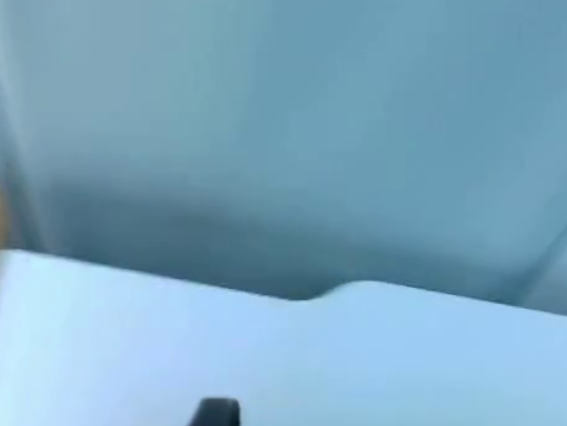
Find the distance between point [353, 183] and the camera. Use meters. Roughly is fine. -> 0.52 meters.
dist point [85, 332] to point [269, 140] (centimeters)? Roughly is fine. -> 18 centimeters.
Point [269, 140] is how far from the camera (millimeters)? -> 496 millimeters.
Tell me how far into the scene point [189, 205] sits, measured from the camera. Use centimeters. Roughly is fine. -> 57 centimeters.
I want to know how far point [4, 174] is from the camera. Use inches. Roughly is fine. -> 23 inches.
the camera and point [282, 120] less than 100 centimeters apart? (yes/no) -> Yes.
